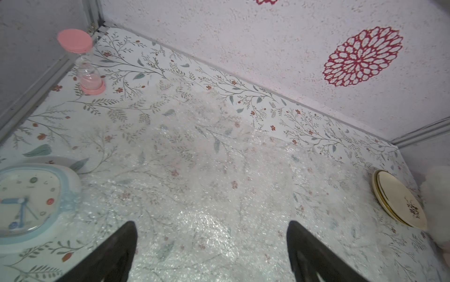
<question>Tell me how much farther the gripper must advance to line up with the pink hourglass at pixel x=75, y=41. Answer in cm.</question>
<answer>Counting only the direction the gripper points, the pink hourglass at pixel x=75, y=41 is ahead of the jaw tips by 23 centimetres.</answer>
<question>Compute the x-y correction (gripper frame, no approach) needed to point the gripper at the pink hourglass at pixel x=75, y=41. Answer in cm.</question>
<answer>Aligning the claw with the pink hourglass at pixel x=75, y=41 in the gripper's frame takes 22 centimetres left and 11 centimetres up.</answer>
